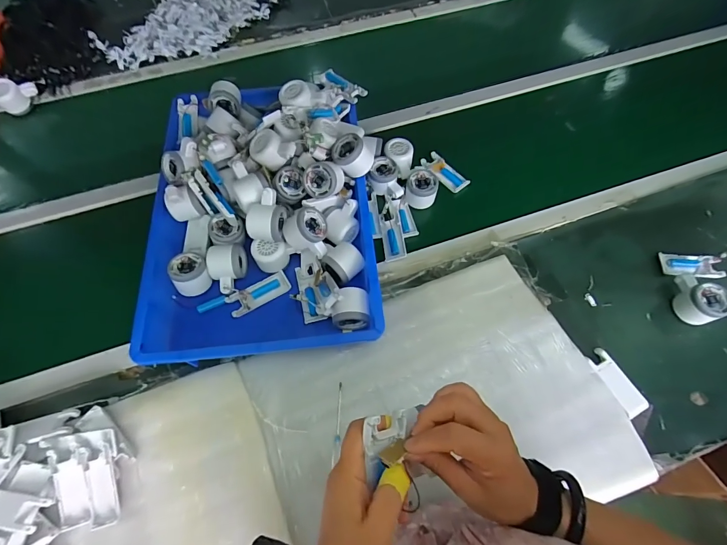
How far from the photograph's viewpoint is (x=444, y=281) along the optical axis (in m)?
0.633

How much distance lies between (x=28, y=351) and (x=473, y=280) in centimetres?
78.3

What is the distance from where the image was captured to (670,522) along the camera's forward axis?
1.068 meters

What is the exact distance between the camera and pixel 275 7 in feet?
3.234

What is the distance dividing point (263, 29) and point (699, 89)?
1.260 m

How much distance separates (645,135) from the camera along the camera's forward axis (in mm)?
1258

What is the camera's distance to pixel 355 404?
0.550 metres

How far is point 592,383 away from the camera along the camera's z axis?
1.828 ft

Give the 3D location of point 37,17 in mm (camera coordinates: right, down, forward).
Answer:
(-877, -686, 980)

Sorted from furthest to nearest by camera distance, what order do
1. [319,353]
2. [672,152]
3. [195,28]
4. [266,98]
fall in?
1. [672,152]
2. [195,28]
3. [266,98]
4. [319,353]

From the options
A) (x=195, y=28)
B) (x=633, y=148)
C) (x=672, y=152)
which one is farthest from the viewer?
(x=633, y=148)

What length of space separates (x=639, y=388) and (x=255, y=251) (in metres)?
0.645

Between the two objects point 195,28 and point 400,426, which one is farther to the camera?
point 195,28

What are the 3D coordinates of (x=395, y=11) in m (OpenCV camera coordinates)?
(0.087, -0.703, 0.979)

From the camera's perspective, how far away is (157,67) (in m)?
0.873

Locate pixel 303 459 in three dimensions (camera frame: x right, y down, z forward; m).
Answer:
(-0.086, 0.267, 0.520)

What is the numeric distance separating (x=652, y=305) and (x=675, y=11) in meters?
1.077

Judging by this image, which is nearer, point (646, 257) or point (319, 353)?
point (319, 353)

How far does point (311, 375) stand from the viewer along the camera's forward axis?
570mm

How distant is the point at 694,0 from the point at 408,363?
1.381 m

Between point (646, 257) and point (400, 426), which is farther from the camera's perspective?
point (646, 257)

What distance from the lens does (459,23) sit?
3.299ft

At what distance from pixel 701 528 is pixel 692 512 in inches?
1.72
